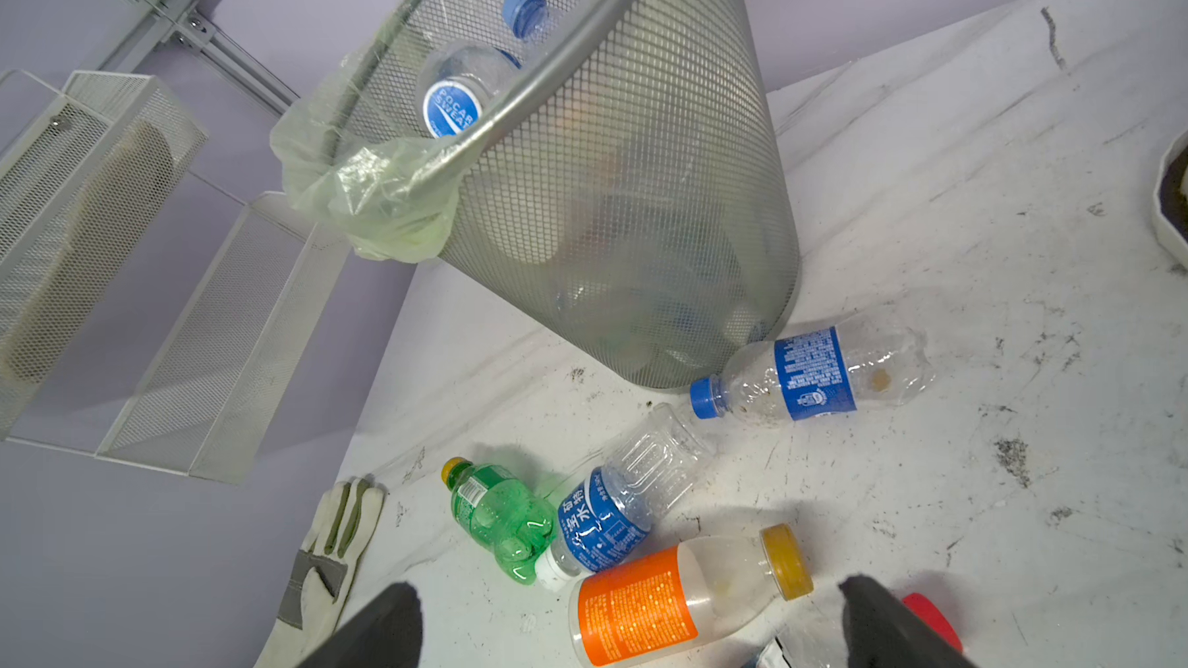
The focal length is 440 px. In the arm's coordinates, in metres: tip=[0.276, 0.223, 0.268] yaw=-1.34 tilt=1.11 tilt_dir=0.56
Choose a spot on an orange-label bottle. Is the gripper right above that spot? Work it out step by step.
Orange-label bottle: pixel (634, 611)
Spot straight below the gripper: (838, 622)
Gap right in the image ≈ -0.109 m
Gap up in the image ≈ 0.006 m
Image right, in the arm's axes = (cos(yaw), sin(yaw)) = (cos(-1.34), sin(-1.34)) = (0.229, -0.973)
Image up, in the arm's axes = (-sin(yaw), cos(yaw)) = (0.973, 0.229)
Move = gap right * image right + gap up * image up = -0.109 * (0.229, -0.973) + 0.006 * (0.973, 0.229) = (-0.019, 0.107) m
Target = tip + move = (0.276, 0.223) + (-0.019, 0.107) = (0.257, 0.330) m
Length of the move = sqrt((-0.019)^2 + 0.107^2) = 0.109 m
Lined up (within 0.02 m)? 0.109 >= 0.02, so no
